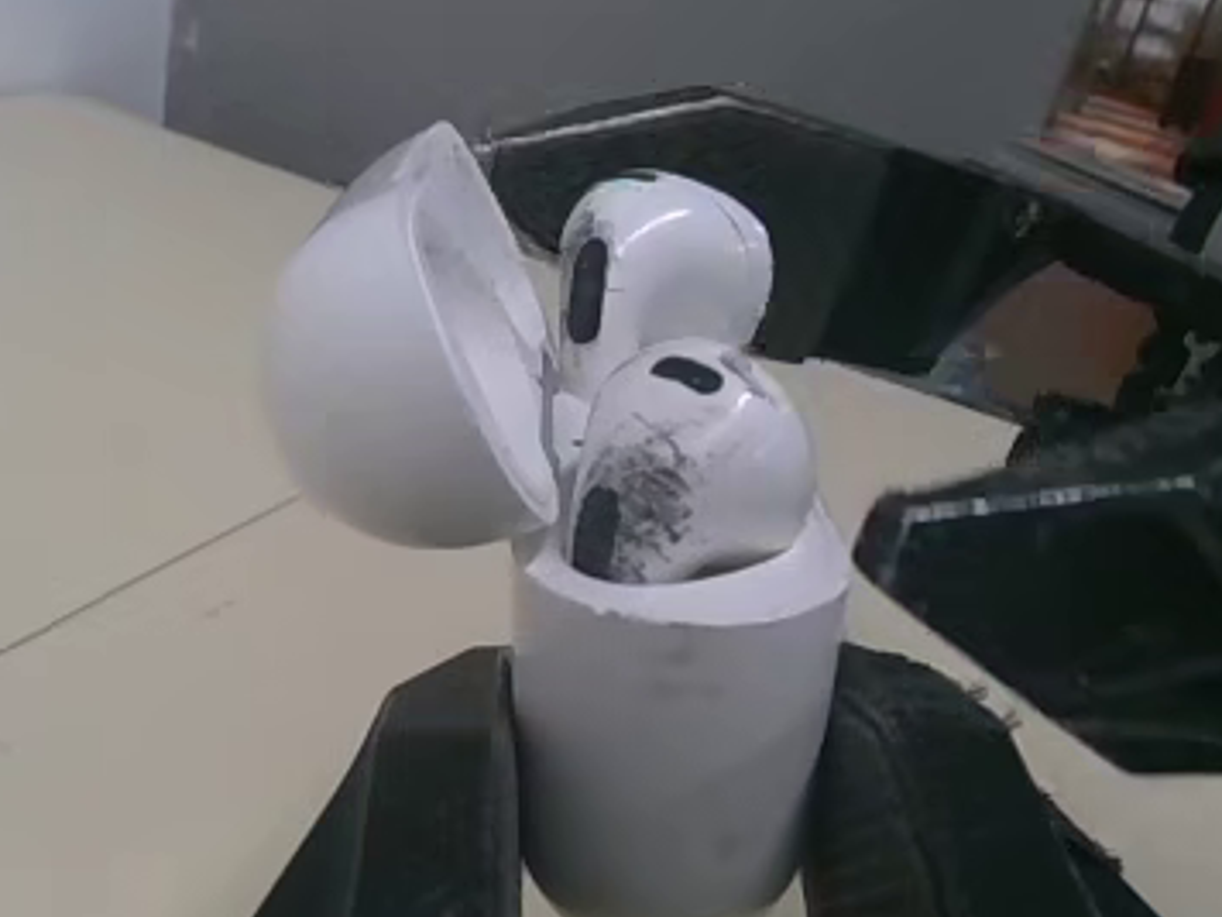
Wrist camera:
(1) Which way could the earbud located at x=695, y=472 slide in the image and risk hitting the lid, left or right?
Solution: left
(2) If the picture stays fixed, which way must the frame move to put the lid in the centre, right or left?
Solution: left
